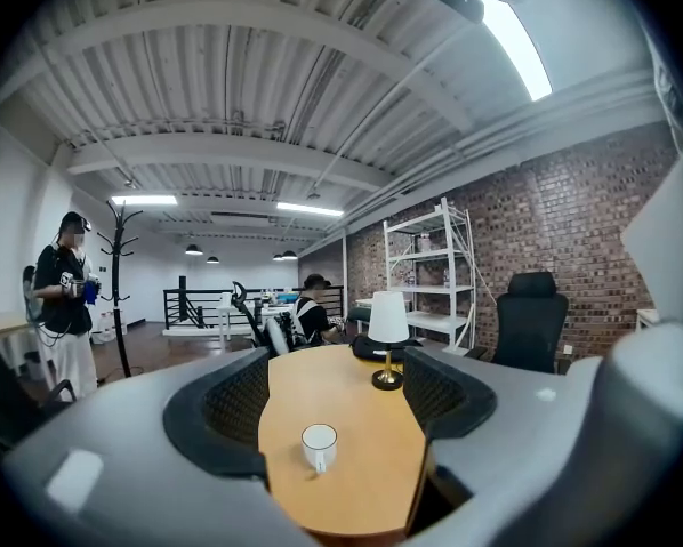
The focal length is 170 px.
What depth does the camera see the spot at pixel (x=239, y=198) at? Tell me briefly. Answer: Approximately 10.5 ft.
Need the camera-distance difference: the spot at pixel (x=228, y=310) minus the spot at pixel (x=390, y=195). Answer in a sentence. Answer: I'd say -1.4 ft.
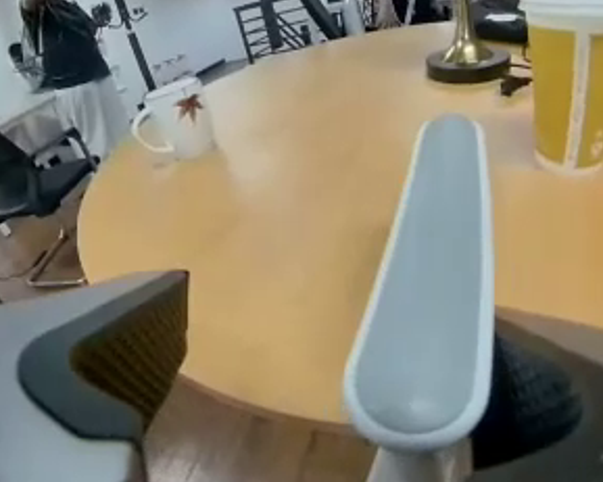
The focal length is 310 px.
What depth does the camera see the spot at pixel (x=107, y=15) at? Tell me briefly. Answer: Approximately 4.7 ft.
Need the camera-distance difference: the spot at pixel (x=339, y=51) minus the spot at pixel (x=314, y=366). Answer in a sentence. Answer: I'd say 1.7 ft.
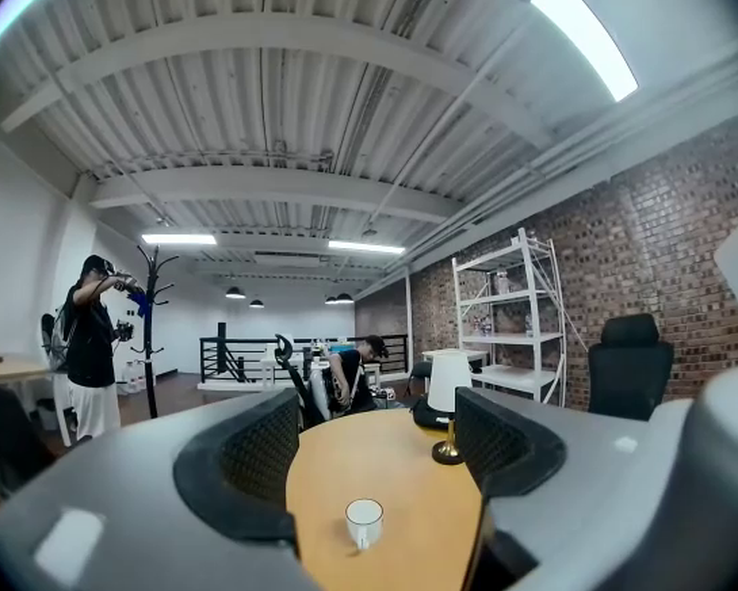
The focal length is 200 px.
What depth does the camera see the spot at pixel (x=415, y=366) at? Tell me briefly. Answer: Approximately 7.4 ft.
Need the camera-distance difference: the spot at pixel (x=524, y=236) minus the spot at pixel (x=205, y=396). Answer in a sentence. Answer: I'd say -4.1 ft.
